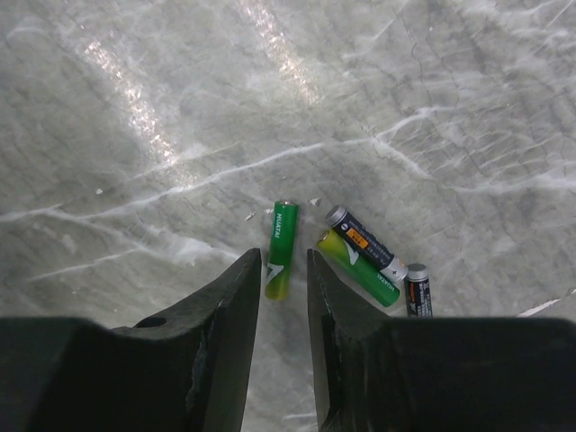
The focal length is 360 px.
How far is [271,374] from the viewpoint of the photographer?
0.574ft

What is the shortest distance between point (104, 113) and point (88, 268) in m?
0.07

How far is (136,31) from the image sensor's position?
0.459 ft

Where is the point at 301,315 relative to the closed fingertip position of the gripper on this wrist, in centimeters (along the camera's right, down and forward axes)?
(0.8, 2.9, 1.8)

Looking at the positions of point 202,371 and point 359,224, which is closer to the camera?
point 202,371

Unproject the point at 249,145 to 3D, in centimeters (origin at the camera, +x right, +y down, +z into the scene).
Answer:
(-1.9, -2.9, 15.0)

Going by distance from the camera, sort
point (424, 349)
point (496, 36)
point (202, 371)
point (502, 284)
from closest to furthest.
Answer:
point (424, 349) → point (202, 371) → point (496, 36) → point (502, 284)

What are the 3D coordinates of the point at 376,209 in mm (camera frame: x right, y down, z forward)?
(36, -2, 156)

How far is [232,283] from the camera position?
10.3 centimetres

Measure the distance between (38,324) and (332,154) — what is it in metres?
0.13

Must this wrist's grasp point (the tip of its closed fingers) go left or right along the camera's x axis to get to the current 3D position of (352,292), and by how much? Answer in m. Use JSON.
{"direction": "right", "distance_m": 0.021}

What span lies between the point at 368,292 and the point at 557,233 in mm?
89

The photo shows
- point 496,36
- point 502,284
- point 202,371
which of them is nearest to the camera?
point 202,371

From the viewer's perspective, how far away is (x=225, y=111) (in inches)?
5.77

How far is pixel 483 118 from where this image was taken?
0.480 ft

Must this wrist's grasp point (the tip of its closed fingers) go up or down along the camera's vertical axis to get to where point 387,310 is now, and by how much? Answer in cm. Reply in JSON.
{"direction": "down", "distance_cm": 2.7}

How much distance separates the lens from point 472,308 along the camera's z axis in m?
0.17

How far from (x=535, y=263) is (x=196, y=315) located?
0.509 feet

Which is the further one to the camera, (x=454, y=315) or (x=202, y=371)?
(x=454, y=315)

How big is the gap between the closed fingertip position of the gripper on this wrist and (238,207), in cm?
3.0

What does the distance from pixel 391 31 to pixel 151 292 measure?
154 mm

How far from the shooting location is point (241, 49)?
141mm

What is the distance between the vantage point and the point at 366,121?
0.483 ft

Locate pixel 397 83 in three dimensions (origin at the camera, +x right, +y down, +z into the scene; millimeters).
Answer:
(42, -53, 144)

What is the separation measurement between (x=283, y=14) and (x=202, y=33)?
3.3 centimetres

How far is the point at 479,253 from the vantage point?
0.524ft

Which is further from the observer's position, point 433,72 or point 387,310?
point 387,310
